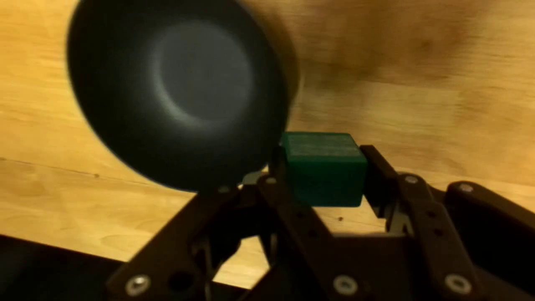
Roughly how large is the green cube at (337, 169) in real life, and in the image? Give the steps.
Actual span ≈ 3.7 cm
Endpoints: (286, 168), (365, 170)
Apparent span = √((365 − 286)² + (170 − 168)²) = 79 px
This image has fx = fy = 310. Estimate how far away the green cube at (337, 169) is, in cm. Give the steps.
Depth = focal length × actual span / apparent span = 310 × 3.7 / 79 = 14.5 cm
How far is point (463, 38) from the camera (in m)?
0.24
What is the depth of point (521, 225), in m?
0.10
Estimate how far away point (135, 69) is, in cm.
27.5
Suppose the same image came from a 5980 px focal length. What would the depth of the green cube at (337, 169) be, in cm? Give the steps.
Depth = focal length × actual span / apparent span = 5980 × 3.7 / 79 = 280.1 cm
